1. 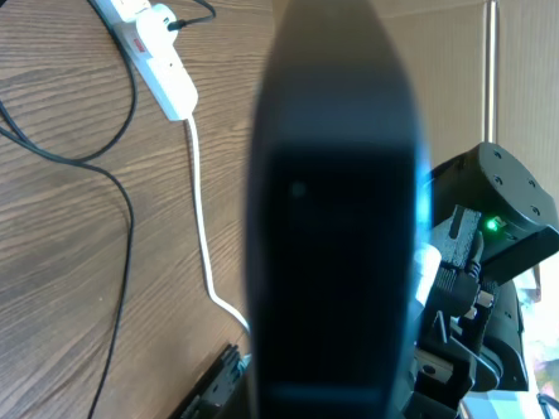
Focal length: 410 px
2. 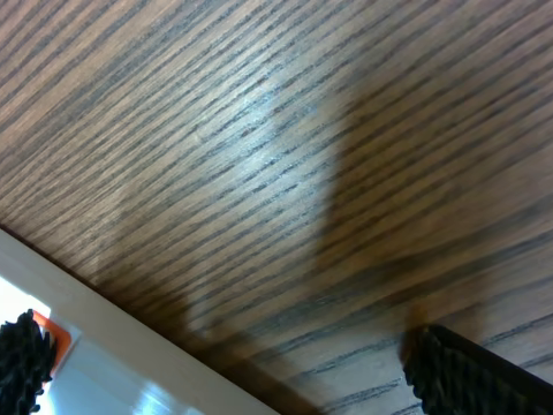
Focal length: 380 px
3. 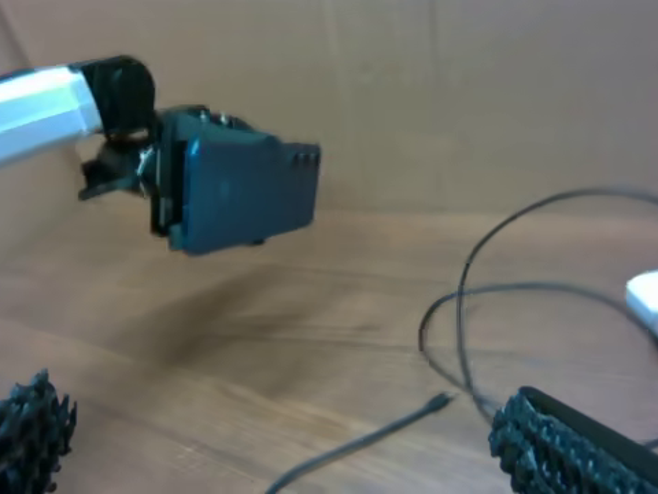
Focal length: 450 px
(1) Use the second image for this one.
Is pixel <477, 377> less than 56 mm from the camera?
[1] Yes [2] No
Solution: 2
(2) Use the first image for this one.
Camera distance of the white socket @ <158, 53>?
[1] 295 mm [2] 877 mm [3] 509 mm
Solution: 3
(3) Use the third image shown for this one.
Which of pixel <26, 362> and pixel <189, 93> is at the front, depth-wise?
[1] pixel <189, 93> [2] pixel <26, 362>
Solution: 2
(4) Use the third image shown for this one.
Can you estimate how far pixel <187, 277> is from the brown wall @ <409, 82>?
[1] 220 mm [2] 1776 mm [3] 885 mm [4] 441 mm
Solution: 4
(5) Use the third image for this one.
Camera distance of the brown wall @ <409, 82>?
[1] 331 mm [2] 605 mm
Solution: 2
